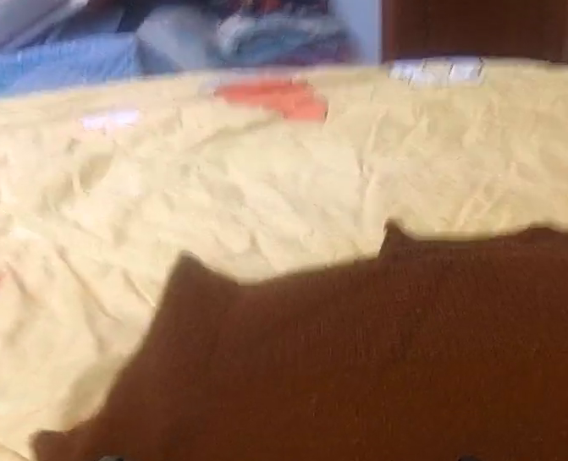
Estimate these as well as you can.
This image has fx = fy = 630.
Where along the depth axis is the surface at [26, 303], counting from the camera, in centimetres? About 29.3 cm.
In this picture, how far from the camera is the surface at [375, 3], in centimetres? About 248.3 cm.
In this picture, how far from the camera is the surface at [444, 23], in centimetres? About 254.2 cm.
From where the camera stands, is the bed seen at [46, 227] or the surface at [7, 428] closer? The surface at [7, 428].
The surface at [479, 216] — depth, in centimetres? About 35.7 cm.
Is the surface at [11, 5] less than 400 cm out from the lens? Yes.
